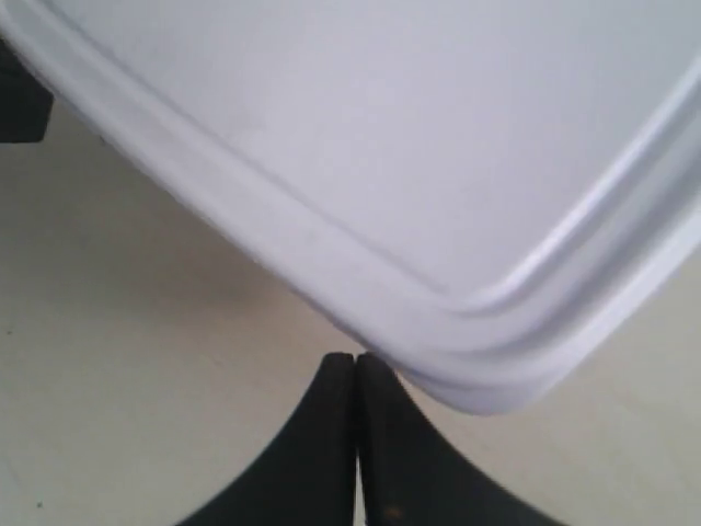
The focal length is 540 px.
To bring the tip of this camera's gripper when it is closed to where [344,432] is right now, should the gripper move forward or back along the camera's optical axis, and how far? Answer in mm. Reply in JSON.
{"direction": "back", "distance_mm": 34}

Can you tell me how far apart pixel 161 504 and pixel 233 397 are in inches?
1.89

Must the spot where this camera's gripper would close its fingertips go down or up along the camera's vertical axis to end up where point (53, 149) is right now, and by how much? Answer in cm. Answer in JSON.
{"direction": "up", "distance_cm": 7.4}

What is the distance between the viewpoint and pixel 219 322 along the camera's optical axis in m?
0.198

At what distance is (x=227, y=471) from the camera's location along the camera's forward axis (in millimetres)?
189

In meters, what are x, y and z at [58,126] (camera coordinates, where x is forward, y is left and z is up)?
(0.242, 0.129, 0.051)

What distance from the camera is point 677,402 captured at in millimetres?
142

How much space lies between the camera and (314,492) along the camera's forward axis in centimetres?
6.7

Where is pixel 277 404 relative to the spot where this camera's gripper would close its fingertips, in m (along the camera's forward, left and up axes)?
(0.065, 0.026, -0.022)

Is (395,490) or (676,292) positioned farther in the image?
(676,292)

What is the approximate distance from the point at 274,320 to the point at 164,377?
0.166 feet

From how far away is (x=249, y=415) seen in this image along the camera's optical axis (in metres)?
0.189

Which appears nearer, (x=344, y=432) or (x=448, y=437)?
(x=344, y=432)

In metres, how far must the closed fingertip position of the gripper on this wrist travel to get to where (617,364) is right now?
0.076

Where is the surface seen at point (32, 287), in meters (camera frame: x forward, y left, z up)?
(0.234, 0.136, -0.020)

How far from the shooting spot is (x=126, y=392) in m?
0.209

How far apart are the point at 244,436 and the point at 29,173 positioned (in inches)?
6.15

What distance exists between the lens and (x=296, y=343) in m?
0.186

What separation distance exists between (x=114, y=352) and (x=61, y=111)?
0.364 ft

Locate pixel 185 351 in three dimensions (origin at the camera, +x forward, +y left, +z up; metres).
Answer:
(0.202, 0.061, -0.041)

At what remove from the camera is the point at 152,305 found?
21.0cm

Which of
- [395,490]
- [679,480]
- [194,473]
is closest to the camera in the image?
[395,490]

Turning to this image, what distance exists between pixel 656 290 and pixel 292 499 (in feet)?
0.389

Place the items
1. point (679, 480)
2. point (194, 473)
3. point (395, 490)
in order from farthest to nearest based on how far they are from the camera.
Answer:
1. point (194, 473)
2. point (679, 480)
3. point (395, 490)

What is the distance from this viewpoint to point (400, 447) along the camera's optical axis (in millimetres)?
79

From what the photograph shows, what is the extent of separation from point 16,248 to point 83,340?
5.8 centimetres
